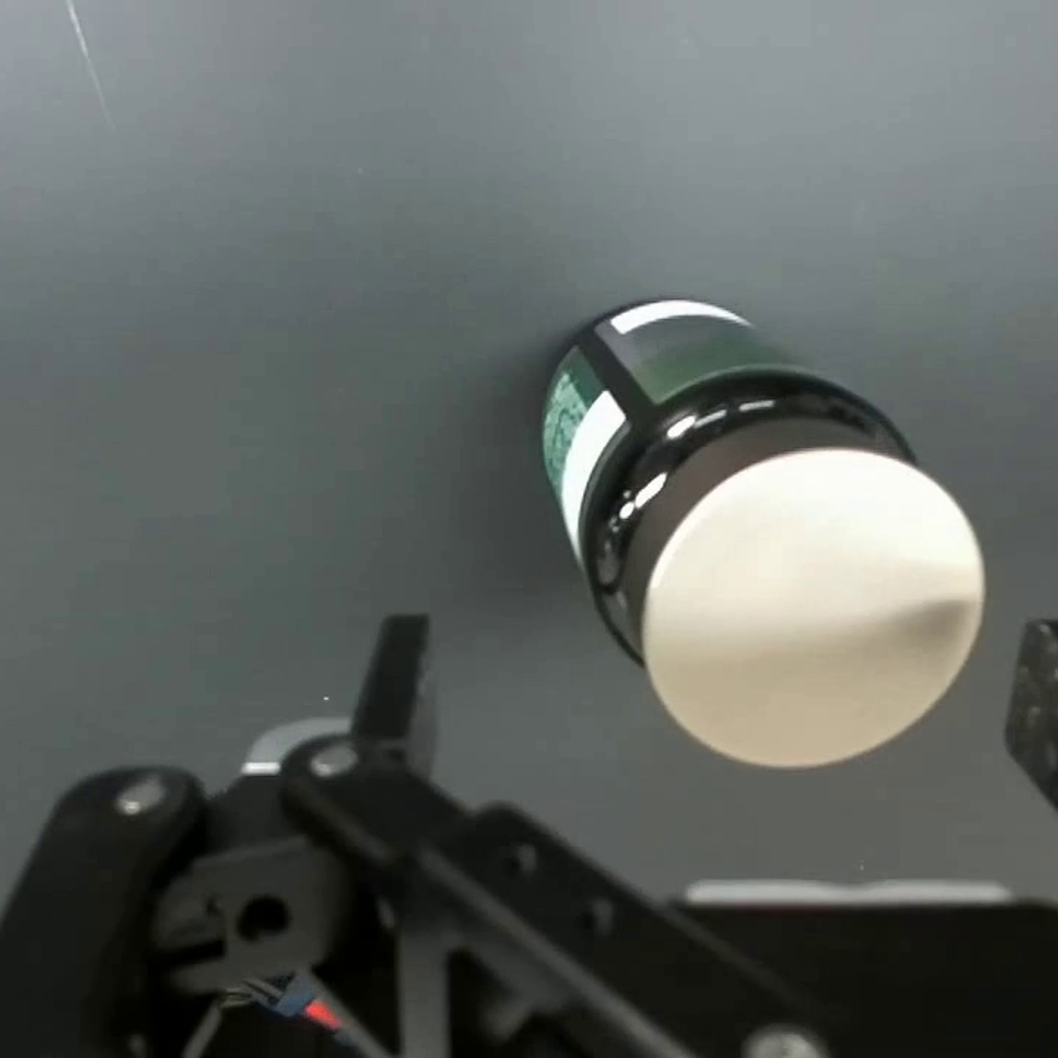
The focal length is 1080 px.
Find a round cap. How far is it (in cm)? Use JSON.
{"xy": [820, 582], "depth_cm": 16.4}
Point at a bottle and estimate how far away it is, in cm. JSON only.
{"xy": [775, 545], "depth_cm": 16.1}
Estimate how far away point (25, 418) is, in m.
0.260
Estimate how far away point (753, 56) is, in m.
0.244
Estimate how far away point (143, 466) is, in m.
0.266
